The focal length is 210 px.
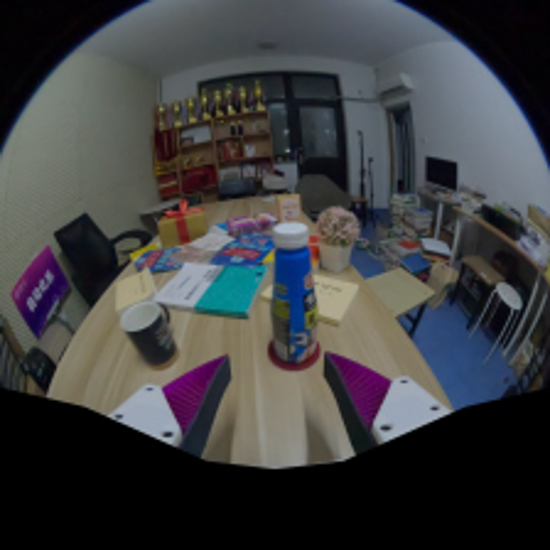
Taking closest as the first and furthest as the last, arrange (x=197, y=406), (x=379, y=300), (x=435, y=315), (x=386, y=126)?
1. (x=197, y=406)
2. (x=379, y=300)
3. (x=435, y=315)
4. (x=386, y=126)

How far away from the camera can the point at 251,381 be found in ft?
0.972

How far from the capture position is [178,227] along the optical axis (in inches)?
30.45

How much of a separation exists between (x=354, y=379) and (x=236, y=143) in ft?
10.637

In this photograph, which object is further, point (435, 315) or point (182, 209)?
point (435, 315)

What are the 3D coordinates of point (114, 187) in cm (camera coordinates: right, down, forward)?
(-178.1, -94.4, 168.7)

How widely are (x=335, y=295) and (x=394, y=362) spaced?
0.201 m

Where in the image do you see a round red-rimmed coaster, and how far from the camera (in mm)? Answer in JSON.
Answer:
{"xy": [295, 367], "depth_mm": 310}

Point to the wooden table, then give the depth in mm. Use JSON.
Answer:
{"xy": [271, 418], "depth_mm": 238}

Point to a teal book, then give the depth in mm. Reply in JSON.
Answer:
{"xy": [232, 290], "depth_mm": 490}

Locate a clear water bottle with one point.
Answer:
[293, 286]

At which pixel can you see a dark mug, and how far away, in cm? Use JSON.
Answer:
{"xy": [148, 330], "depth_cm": 28.1}

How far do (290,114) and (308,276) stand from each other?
3417 millimetres

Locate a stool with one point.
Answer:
[509,300]

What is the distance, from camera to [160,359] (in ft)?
1.024

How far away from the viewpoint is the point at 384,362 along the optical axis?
29.7cm

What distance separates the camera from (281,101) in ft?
8.185

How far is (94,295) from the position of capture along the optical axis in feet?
3.410

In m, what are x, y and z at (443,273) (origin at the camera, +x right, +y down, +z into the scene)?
(1.296, 0.000, 1.286)

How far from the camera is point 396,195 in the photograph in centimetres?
182.6

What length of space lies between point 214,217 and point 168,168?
2.282m

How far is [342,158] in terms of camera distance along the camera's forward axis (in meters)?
3.015

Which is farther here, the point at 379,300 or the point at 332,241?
the point at 332,241
